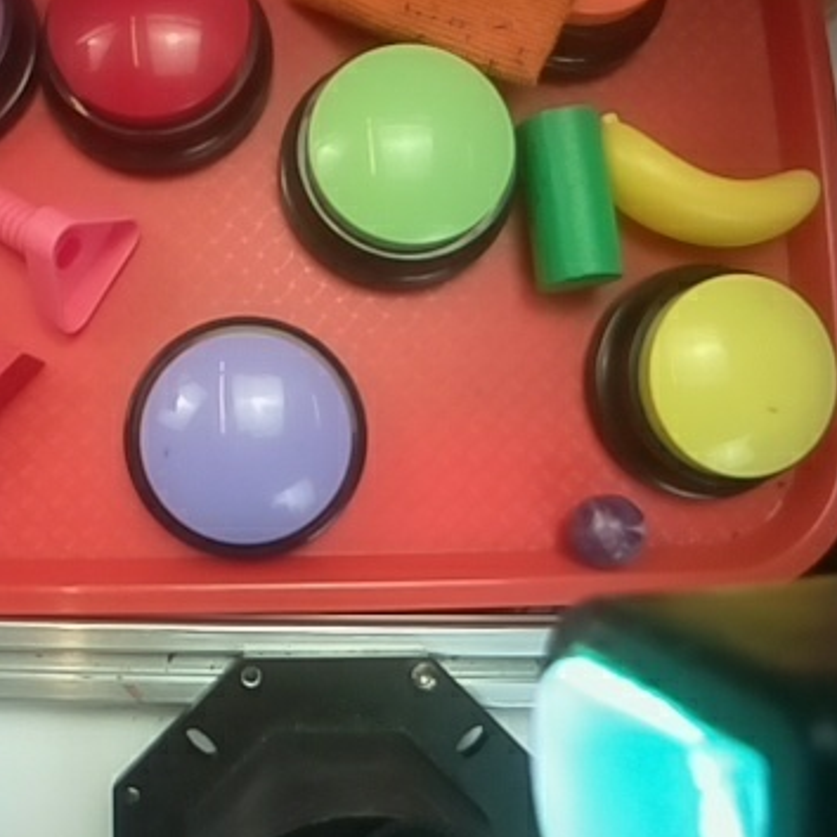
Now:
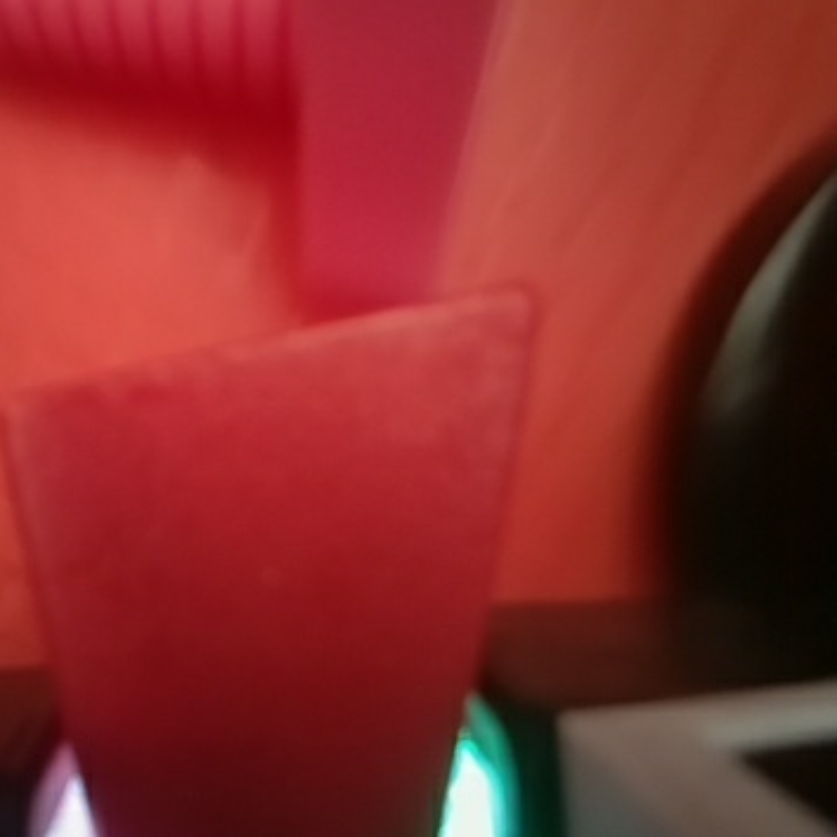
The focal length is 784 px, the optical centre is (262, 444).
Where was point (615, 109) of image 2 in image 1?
[172, 287]
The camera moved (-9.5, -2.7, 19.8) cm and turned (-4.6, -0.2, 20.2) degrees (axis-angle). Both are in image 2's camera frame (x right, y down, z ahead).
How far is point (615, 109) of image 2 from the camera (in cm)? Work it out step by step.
In image 1: (172, 287)
Lens distortion: too large to triangulate
Depth ≈ 8.7 cm
